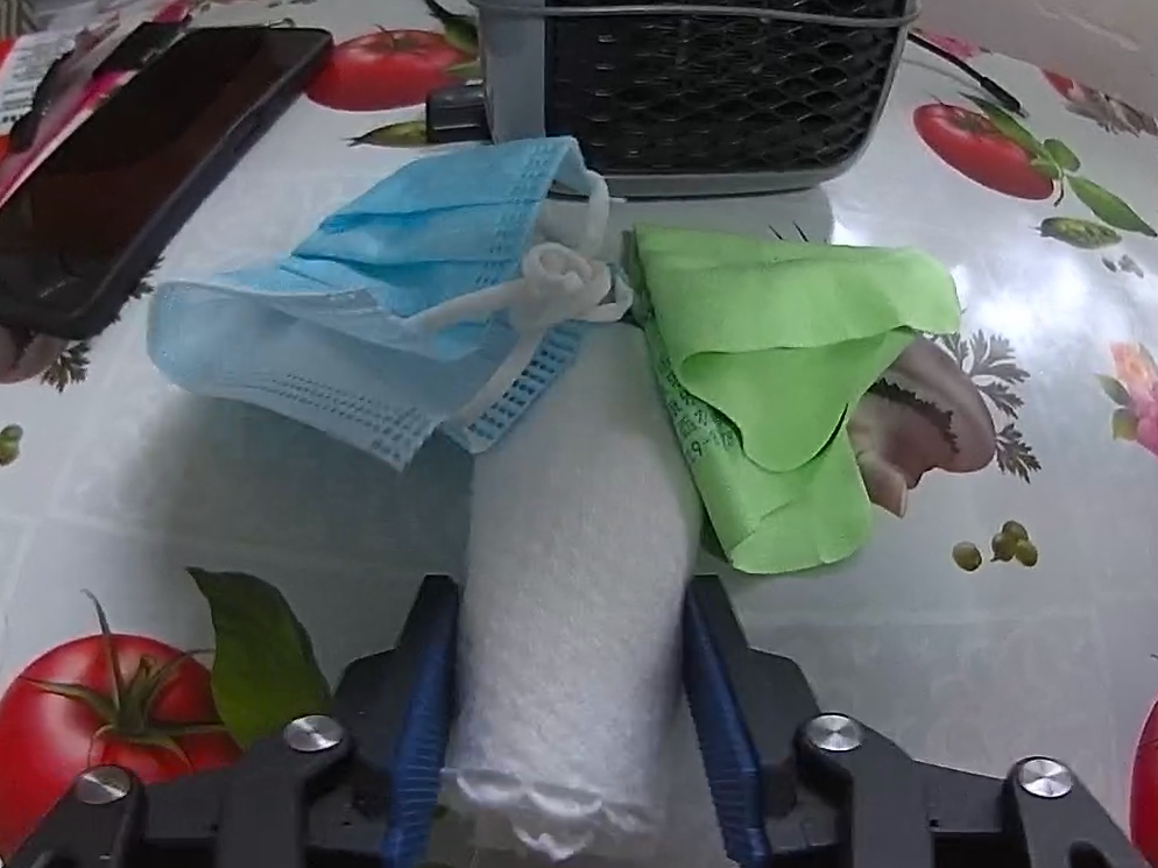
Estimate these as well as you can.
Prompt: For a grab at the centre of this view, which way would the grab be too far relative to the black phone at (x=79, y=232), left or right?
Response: Right

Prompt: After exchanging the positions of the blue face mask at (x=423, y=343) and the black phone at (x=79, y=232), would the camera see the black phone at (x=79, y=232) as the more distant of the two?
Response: No

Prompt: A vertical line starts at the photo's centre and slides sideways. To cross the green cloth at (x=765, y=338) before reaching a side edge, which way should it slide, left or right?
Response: Right

